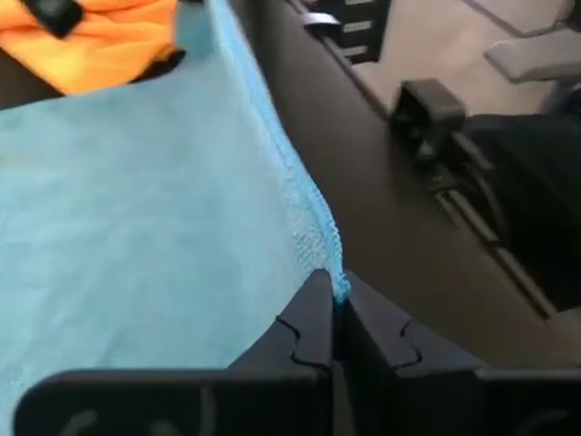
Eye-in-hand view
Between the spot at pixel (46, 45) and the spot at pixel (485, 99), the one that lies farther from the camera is the spot at pixel (485, 99).
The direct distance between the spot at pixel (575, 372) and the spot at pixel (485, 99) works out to 191.3 cm.
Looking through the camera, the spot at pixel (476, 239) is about 24.2 cm away.
